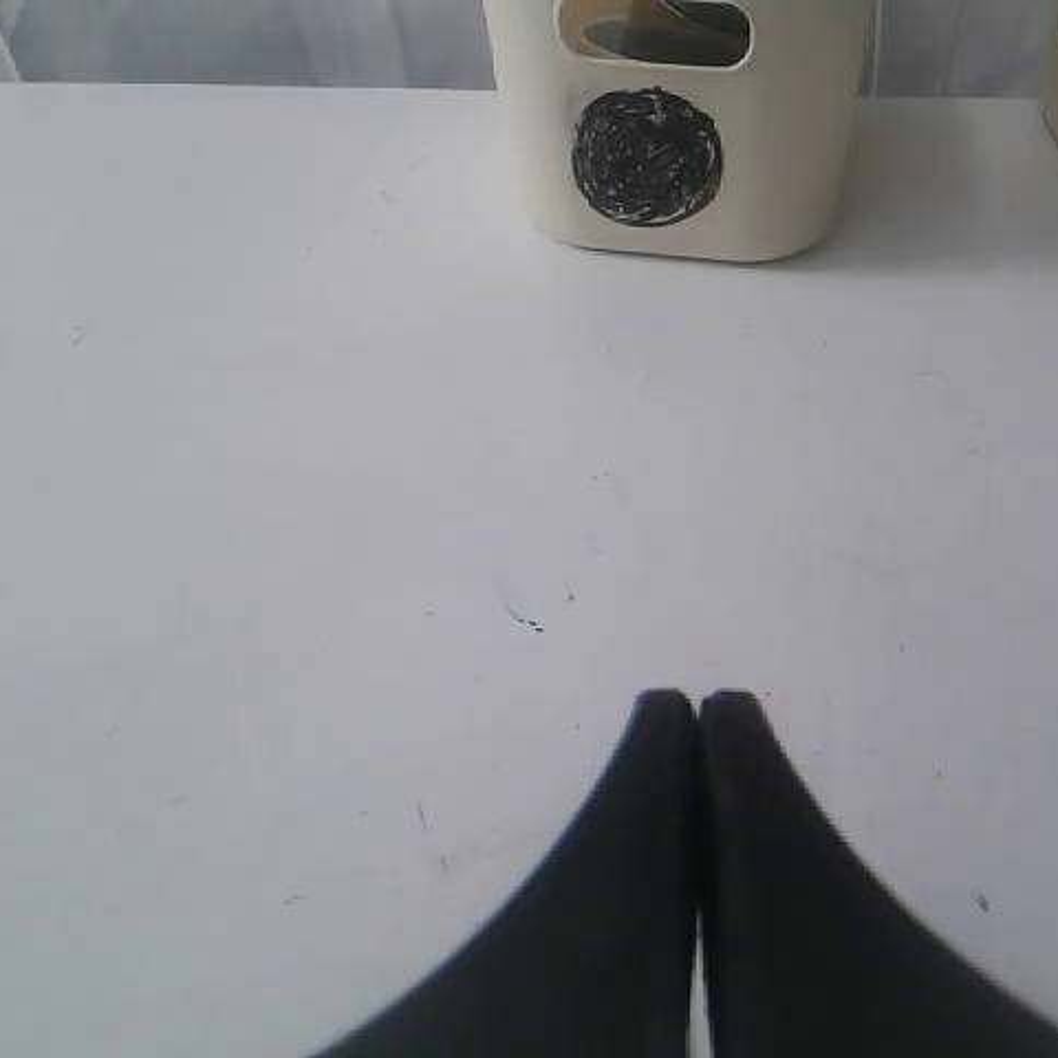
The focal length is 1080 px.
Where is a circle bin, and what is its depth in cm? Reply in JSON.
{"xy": [682, 126], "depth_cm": 45.2}
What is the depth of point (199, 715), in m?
0.298
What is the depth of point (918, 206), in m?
0.561
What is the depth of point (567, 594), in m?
0.338
